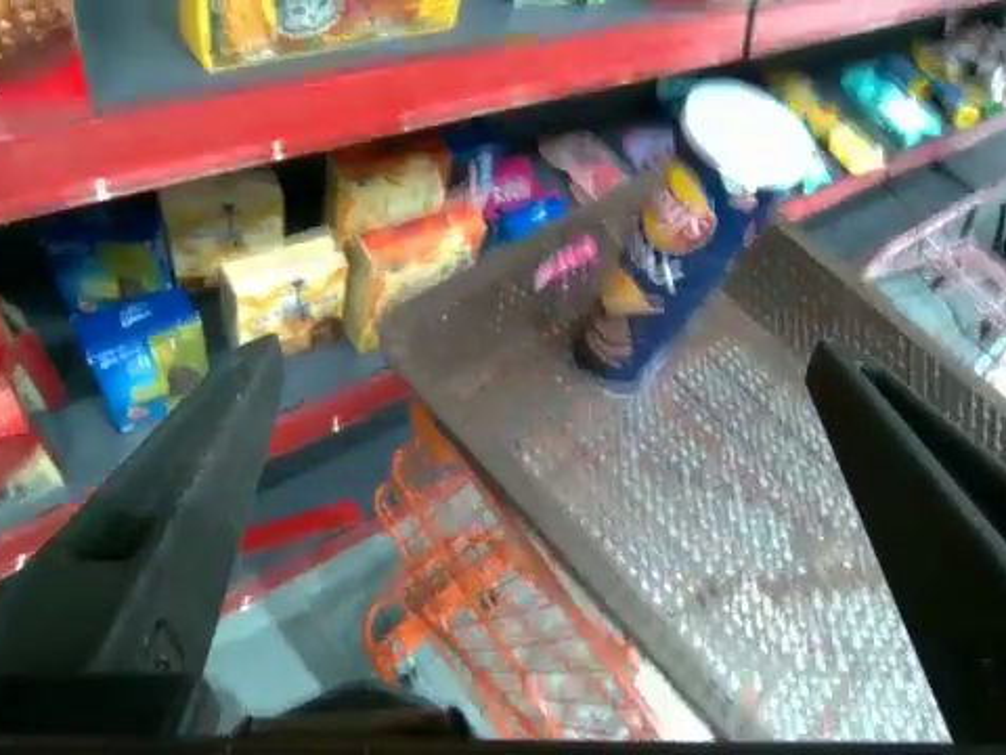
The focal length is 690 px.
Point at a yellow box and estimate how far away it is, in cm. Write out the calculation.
Location: (260, 38)
Edge pixels: (183, 35), (418, 35)
Apparent size = 418 - 183 = 235 px
Real size: about 14.4 cm
Distance = focal length * real size / apparent size = 690 * 14.4 / 235 = 42.3 cm
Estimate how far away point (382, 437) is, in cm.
112.1
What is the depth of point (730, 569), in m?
0.48
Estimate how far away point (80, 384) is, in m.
0.67
